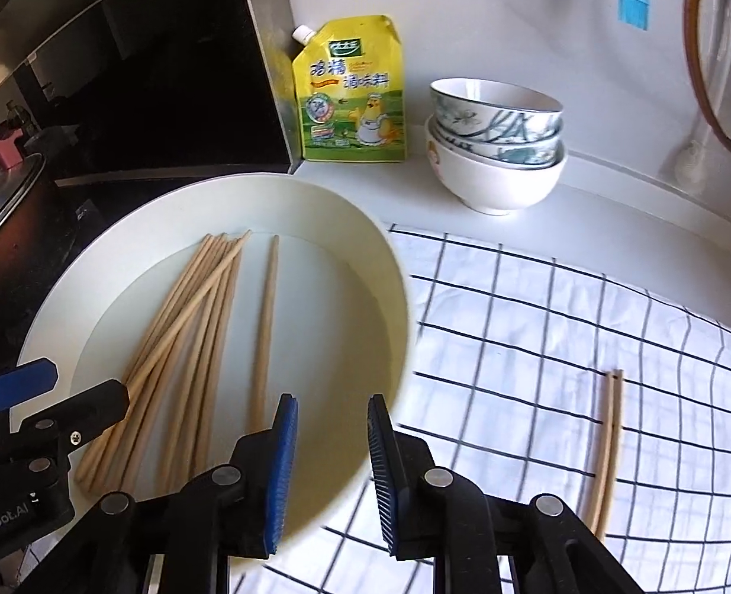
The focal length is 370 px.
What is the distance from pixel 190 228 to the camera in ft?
0.96

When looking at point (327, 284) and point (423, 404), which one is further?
point (327, 284)

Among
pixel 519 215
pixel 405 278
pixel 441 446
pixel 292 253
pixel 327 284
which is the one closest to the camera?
pixel 405 278

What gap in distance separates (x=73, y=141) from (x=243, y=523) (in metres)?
0.70

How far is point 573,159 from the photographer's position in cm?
34.5

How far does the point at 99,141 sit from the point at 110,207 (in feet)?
0.43

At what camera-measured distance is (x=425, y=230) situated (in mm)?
307

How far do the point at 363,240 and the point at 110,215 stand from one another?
16.37 inches

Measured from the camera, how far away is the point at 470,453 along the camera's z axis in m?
0.20

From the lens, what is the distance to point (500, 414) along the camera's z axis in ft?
0.72

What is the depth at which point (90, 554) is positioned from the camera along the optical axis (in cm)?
4.2

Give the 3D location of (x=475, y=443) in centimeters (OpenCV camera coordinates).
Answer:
(7.1, 9.0, 20.9)

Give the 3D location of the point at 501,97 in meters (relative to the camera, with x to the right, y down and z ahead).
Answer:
(0.135, -0.194, 0.297)

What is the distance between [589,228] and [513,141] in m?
0.15

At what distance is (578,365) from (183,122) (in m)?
0.49

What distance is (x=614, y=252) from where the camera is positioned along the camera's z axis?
12.04 inches

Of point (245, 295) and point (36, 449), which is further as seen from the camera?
point (245, 295)

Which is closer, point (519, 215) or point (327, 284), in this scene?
point (327, 284)

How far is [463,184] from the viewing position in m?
0.30

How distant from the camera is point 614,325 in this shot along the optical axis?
0.24 metres

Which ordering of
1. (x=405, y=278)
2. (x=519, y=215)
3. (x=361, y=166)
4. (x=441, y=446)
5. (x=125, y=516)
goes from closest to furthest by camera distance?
(x=125, y=516), (x=405, y=278), (x=441, y=446), (x=519, y=215), (x=361, y=166)

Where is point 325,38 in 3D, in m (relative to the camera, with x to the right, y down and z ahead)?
(-0.036, -0.288, 0.327)

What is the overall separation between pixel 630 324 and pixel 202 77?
479mm
